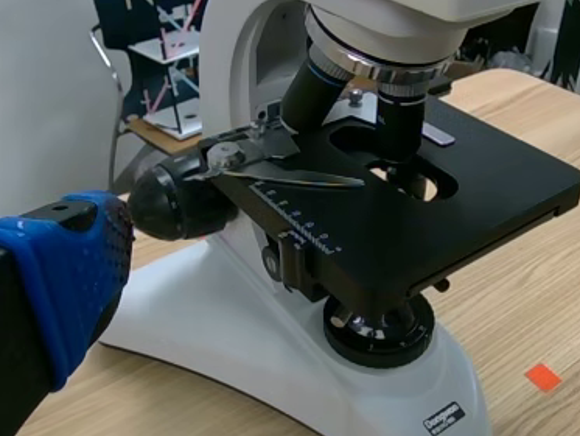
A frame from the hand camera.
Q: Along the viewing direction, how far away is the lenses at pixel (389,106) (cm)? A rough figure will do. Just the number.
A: 27
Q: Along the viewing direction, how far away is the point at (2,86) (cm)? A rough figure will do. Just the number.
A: 135
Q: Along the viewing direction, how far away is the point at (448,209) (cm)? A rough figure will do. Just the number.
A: 26
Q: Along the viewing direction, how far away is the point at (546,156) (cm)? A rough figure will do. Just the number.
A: 29
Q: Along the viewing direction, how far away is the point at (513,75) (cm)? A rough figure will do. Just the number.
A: 85
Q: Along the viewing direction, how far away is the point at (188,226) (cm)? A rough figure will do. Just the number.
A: 37
